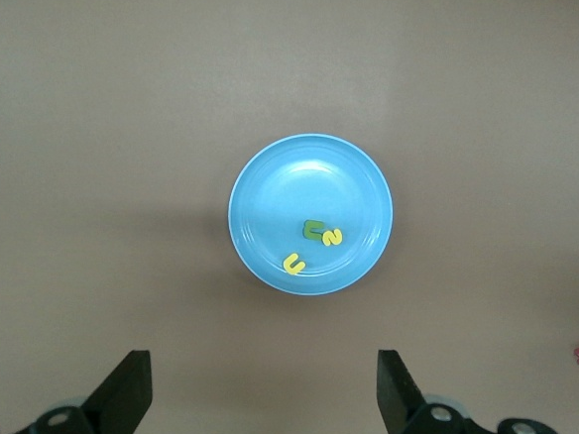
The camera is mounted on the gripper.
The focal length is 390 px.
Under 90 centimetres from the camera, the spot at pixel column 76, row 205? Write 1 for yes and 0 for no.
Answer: 1
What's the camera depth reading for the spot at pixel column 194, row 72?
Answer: 45.1 centimetres
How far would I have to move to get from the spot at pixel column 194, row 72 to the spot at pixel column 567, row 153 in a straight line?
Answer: 47.9 centimetres
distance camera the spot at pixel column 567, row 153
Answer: 48.8 centimetres
